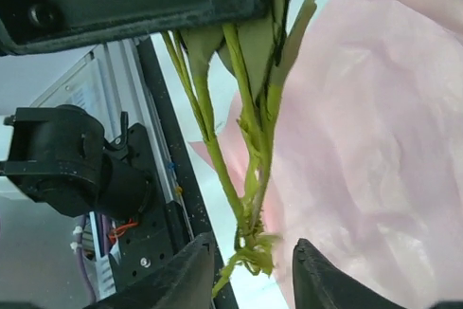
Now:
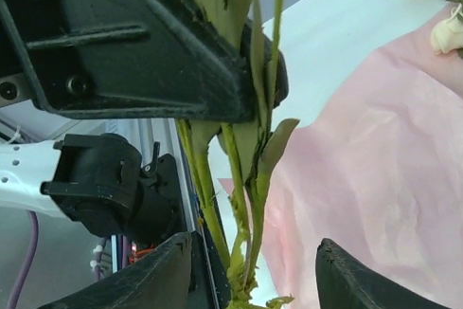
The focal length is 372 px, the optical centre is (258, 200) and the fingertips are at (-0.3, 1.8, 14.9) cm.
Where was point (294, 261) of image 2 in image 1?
[276, 223]
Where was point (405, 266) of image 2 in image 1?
[391, 213]
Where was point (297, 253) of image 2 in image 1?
[278, 214]
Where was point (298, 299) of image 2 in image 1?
[283, 260]
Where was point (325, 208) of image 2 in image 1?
[302, 160]
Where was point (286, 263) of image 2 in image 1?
[269, 225]
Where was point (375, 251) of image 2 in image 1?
[358, 201]
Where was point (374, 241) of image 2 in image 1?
[356, 190]
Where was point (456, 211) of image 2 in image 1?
[441, 149]
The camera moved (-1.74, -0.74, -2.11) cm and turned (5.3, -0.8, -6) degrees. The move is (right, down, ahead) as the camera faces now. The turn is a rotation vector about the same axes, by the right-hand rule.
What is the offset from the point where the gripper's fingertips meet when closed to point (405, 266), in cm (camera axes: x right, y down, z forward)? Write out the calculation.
In image 1: (391, 213)
Lens distortion: small, but the point shifts too little to triangulate reliably
Depth by eye ≈ 30.3 cm
Right of the camera = (x − centre x) × depth ÷ focal length = (405 − 258) × 30.3 ÷ 372 = 12.0 cm
Down from the camera = (y − centre y) × depth ÷ focal length = (266 − 200) × 30.3 ÷ 372 = 5.4 cm
From the fingertips = (right, down, depth) − fingertips = (12.0, 5.4, 30.3) − (-0.3, 1.8, 14.9) = (12.3, 3.6, 15.4) cm
Would the fingertips close on that exact spot? no
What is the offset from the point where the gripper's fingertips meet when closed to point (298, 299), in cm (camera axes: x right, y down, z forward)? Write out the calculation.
In image 1: (283, 260)
Lens distortion: small
With the camera's turn undone = (283, 260) rotated by (-5.3, 0.8, 6) degrees = (280, 299)
Disparity in x = 280 − 298 = -18 px
Pixels from centre = 280 − 258 = 22 px
Depth = (focal length × move right − pixels from centre × move ahead) ÷ disparity = (372 × (-1.74) − 22 × (-2.11)) ÷ (-18) = (-647.28 − (-46.42)) ÷ (-18) = -600.86 ÷ (-18) = 33.4 cm
Right of the camera = (x − centre x) × depth ÷ focal length = (298 − 258) × 33.4 ÷ 372 = 3.6 cm
Down from the camera = (y − centre y) × depth ÷ focal length = (299 − 200) × 33.4 ÷ 372 = 8.9 cm
From the fingertips = (right, down, depth) − fingertips = (3.6, 8.9, 33.4) − (-0.3, 1.8, 14.9) = (3.9, 7.1, 18.5) cm
Would the fingertips close on that exact spot? no
